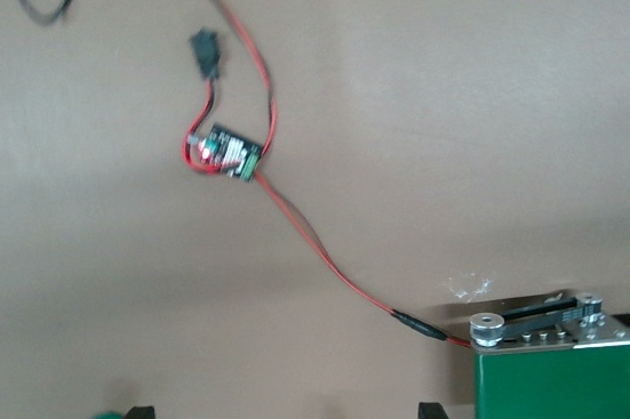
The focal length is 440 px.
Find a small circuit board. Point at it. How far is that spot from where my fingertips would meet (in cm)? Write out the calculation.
Where the fingertips would meet: pixel (290, 414), depth ≈ 16.4 cm
Small circuit board: pixel (226, 150), depth ≈ 39.1 cm
Forward = object depth − fingertip depth = 39.1 − 16.4 = 22.7 cm
Right of the fingertips ≈ -7.0 cm
Down from the fingertips ≈ -14.8 cm
Distance = √(forward² + right² + down²) = √(22.7² + (-7.0)² + (-14.8)²) = 28.0 cm
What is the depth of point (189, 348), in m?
0.460
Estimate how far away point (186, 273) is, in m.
0.437
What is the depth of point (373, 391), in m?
0.467
